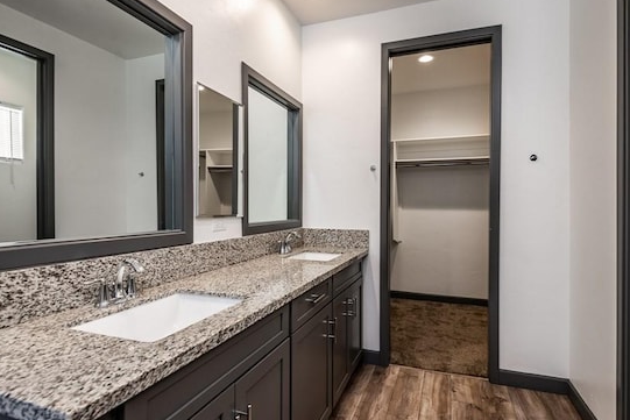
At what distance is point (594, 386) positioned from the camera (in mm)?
1939

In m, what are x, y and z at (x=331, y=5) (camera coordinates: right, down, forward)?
(0.12, -1.53, 2.73)

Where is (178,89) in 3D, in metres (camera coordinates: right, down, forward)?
(-0.63, -0.55, 1.63)

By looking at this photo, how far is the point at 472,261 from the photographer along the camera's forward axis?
4.36 m

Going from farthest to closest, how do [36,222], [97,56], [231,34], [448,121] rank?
[448,121]
[231,34]
[97,56]
[36,222]

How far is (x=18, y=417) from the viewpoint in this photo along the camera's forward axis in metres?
0.59

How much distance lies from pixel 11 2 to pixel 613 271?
2.63 metres

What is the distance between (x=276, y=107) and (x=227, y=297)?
178 centimetres

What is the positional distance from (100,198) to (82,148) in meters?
0.21

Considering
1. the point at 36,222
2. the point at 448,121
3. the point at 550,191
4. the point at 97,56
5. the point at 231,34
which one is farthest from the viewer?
the point at 448,121

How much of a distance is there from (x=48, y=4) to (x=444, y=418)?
2.70m

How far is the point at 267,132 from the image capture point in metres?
2.59

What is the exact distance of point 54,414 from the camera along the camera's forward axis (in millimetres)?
553

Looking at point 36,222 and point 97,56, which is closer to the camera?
point 36,222

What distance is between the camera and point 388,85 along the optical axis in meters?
2.80

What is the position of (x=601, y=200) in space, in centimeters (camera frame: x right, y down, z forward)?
(147, -5, 188)

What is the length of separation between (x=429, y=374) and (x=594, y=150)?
1.79 metres

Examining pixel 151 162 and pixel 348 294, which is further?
pixel 348 294

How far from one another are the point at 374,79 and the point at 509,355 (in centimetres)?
225

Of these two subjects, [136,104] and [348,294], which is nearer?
[136,104]

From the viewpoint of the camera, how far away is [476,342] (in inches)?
127

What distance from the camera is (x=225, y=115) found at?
2010 millimetres

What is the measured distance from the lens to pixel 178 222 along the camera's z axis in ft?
5.33
